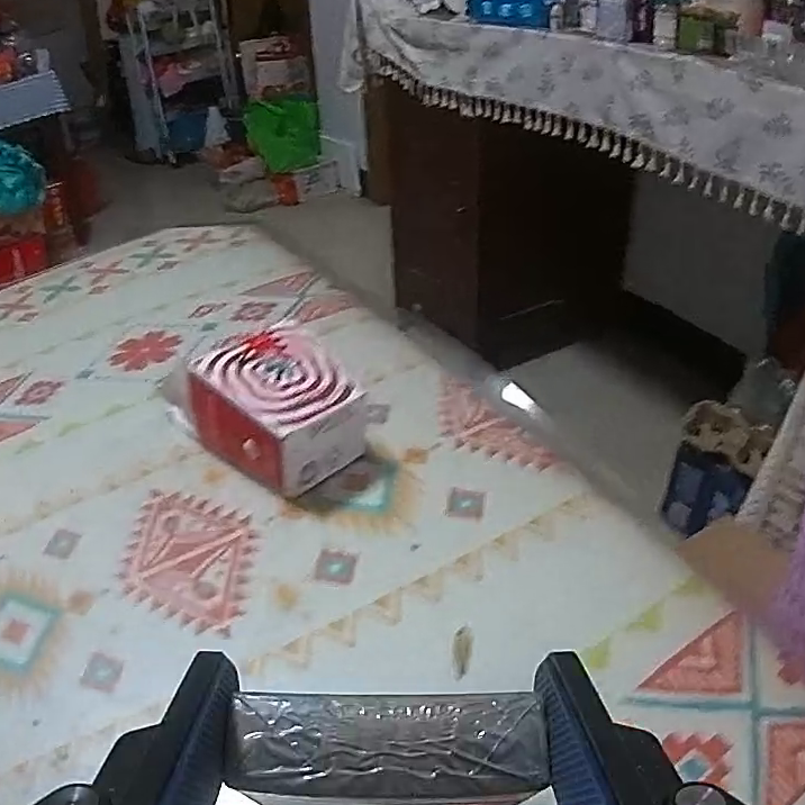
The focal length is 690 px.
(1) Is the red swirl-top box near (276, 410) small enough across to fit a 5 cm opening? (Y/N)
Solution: N
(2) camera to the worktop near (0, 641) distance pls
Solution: 28.3 cm
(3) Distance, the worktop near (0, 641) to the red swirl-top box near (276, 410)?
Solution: 17.4 cm
